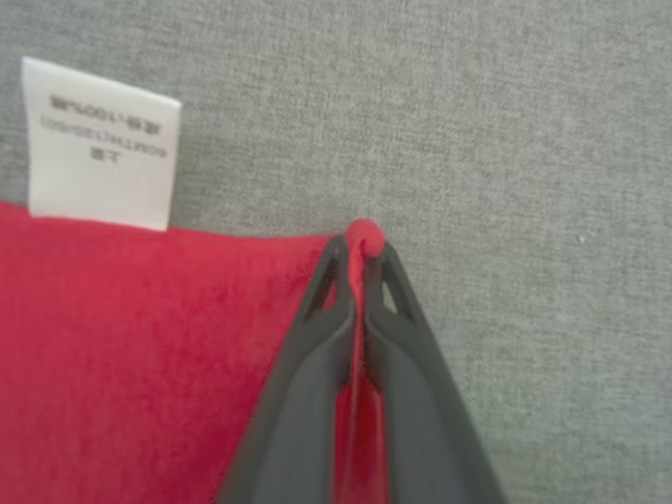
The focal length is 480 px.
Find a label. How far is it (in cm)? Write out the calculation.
Location: (103, 124)
Edges: (28, 136), (176, 152)
Apparent size = √((176 - 28)² + (152 - 136)²) = 149 px
Physical size ≈ 2.6 cm
Depth = focal length · physical size / apparent size = 480 · 2.6 / 149 = 8.4 cm
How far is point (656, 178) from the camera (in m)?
0.126
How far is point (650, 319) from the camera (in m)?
0.116
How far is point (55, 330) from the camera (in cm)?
9.3
